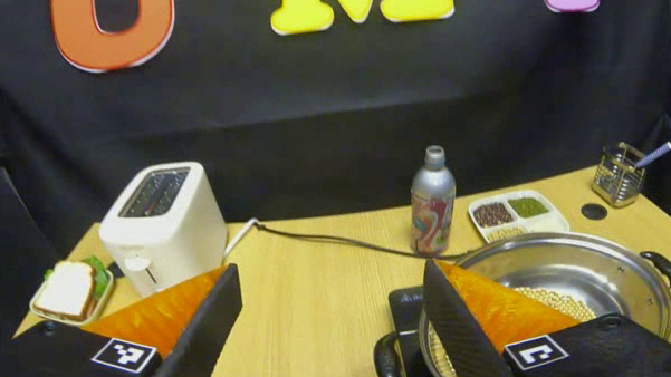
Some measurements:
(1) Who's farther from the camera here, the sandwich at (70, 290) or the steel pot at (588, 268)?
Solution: The sandwich is the more distant one.
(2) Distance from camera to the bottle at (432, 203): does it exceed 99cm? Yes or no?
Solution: no
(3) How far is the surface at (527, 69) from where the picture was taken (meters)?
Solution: Depth: 0.645m.
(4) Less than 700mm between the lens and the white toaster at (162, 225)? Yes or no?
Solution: yes
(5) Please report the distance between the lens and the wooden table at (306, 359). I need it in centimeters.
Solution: Its depth is about 39.1cm.
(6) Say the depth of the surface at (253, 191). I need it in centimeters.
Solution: It's 72.3cm away.
